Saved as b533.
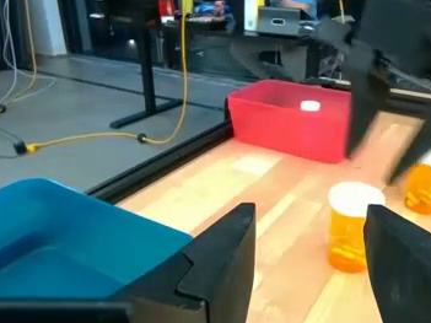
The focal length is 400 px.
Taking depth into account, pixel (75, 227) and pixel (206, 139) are 261 millimeters apart.
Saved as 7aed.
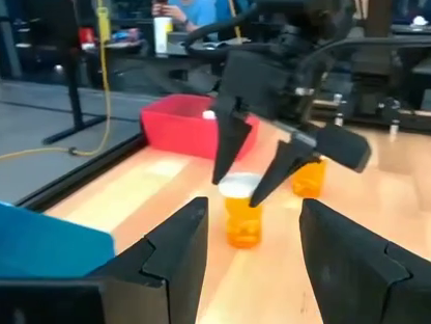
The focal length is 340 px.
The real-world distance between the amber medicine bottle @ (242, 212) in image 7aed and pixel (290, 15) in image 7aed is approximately 182 millimeters.
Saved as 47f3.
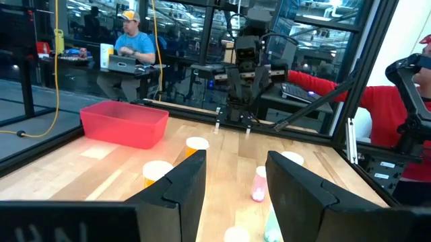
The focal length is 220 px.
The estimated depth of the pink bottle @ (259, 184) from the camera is 395 millimeters.
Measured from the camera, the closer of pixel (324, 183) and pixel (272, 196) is pixel (324, 183).
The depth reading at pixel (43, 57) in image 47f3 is 2038 millimeters.
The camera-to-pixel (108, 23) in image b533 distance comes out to 2712 millimeters.
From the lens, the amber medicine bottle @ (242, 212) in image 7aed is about 330 millimeters away.
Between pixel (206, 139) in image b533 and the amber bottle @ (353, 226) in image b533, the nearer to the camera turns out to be the amber bottle @ (353, 226) in image b533.
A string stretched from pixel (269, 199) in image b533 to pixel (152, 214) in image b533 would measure 126 millimeters.
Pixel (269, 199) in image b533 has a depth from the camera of 443 millimeters.
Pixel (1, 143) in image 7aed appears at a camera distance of 2776 millimeters.
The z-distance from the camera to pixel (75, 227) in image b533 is 352 millimeters.
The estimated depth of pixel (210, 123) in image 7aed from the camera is 518 millimeters.
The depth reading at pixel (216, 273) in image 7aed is 320 millimeters.
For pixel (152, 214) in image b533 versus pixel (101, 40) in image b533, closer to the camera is pixel (152, 214) in image b533.
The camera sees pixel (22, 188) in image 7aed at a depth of 2120 millimeters.
